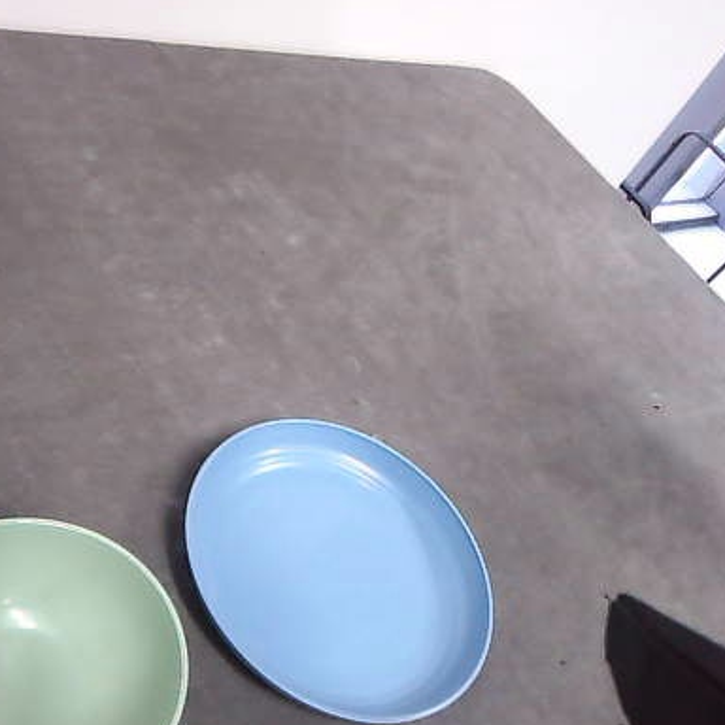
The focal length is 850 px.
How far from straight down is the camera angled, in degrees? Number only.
53
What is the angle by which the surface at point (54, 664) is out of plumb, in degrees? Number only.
82
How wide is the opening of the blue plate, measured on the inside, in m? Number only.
0.19
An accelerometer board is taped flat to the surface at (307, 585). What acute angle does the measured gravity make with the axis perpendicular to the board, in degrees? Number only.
2
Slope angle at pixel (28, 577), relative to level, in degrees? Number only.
62
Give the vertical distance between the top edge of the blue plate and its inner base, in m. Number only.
0.02
